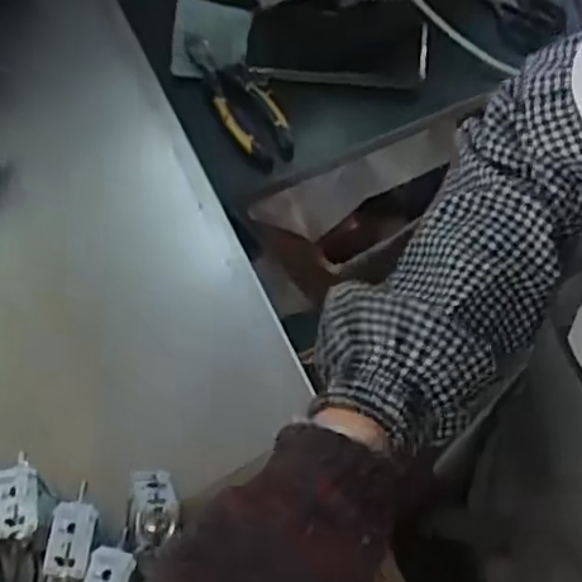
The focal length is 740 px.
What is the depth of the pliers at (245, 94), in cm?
66.8
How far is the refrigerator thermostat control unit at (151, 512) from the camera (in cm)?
42.2
